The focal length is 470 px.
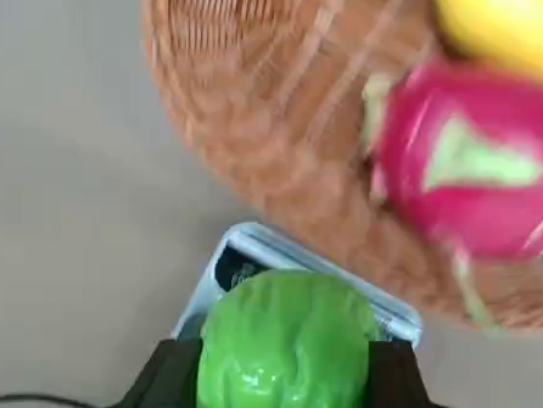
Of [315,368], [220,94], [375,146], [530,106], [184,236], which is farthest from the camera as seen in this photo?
[184,236]

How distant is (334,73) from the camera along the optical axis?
30.1 centimetres

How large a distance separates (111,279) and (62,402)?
0.100 m

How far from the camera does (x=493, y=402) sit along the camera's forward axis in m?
0.322

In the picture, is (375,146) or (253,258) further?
(253,258)

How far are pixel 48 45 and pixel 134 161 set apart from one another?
9.4 centimetres

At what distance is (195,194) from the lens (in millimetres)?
329

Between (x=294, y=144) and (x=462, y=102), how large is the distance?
124mm

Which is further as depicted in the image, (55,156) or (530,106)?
(55,156)

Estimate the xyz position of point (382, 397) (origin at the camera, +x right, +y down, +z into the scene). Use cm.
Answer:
(2.6, 4.5, 10.6)

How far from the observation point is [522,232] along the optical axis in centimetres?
19.8

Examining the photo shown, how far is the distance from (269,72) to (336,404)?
23.9cm

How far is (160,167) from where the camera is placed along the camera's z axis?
12.99 inches

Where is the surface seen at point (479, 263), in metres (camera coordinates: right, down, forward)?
(0.128, 0.037, 0.278)

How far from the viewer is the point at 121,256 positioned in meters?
0.340

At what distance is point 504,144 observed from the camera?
0.603 feet

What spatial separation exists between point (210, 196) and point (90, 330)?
13.1 cm

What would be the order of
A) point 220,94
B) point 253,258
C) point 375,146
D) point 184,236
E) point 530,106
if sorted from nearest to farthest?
point 530,106 < point 375,146 < point 220,94 < point 253,258 < point 184,236

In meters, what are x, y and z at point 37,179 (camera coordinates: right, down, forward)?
(-0.160, -0.017, 0.340)

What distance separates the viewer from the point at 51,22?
0.327 m

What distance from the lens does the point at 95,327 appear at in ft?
1.141

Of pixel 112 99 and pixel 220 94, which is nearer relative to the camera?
pixel 220 94

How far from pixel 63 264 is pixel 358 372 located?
0.283 m
